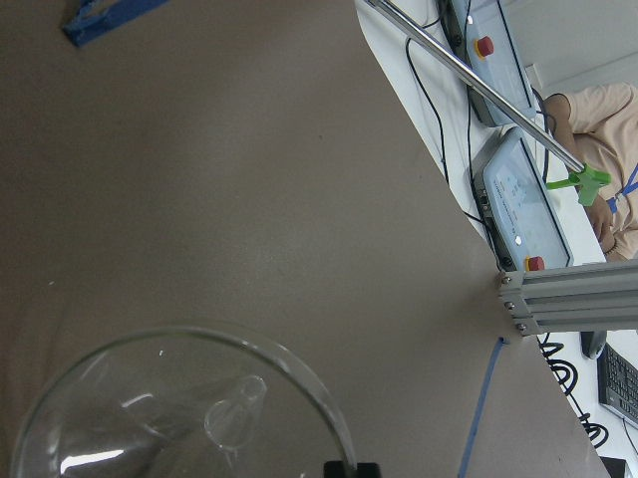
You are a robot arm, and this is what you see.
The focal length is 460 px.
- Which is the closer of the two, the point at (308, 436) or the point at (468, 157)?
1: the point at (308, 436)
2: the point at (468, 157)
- 1
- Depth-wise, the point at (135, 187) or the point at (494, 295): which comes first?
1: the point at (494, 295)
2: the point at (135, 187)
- 2
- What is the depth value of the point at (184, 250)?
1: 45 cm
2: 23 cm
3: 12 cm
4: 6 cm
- 2
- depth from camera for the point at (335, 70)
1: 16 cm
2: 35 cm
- 2
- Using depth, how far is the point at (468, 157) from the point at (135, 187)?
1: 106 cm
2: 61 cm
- 2
